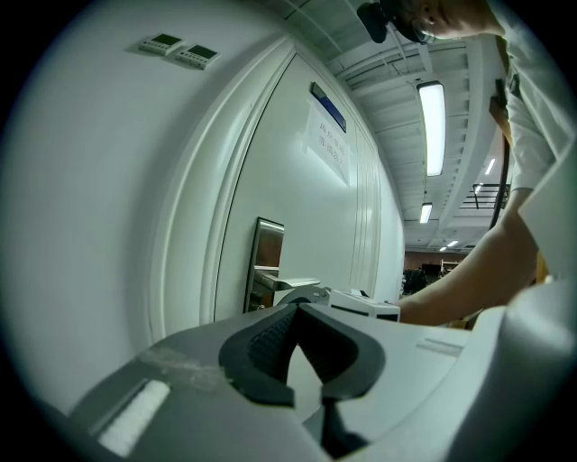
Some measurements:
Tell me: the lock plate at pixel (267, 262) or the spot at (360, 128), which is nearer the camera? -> the lock plate at pixel (267, 262)
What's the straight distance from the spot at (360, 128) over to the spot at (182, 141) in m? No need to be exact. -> 1.06 metres
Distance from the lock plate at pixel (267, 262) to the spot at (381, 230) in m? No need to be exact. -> 1.09 metres
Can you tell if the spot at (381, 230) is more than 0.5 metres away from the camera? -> yep
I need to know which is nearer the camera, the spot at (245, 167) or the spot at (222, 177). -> the spot at (222, 177)
